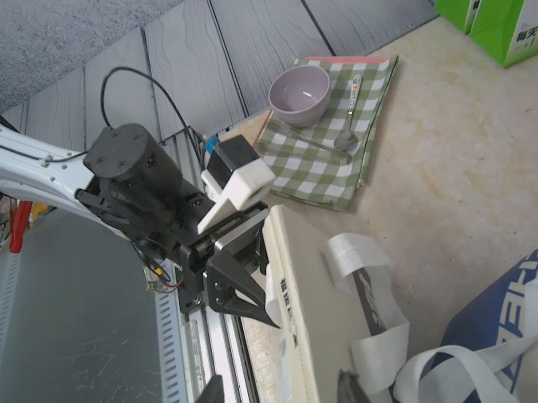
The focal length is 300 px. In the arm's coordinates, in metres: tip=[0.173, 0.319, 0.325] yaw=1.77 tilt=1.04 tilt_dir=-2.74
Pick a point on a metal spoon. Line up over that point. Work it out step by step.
Metal spoon: at (343, 142)
Spot straight below the gripper: (367, 398)
Gap right in the image ≈ 0.008 m, after correcting for the viewing angle (in raw pixels, the point is left of the landing spot)
Gap up in the image ≈ 0.346 m
Image right, in the arm's axes = (cos(yaw), sin(yaw)) = (cos(1.77), sin(1.77)) = (-0.198, 0.980)
Image up, in the arm's axes = (-sin(yaw), cos(yaw)) = (-0.980, -0.198)
Move = gap right · image right + gap up · image up = 0.008 · (-0.198, 0.980) + 0.346 · (-0.980, -0.198) = (-0.341, -0.061) m
Target = tip + move = (0.173, 0.319) + (-0.341, -0.061) = (-0.168, 0.258) m
Length of the move = √((-0.341)² + (-0.061)²) = 0.346 m
Lined up to begin with (within 0.02 m)? 0.346 ≥ 0.02, so no
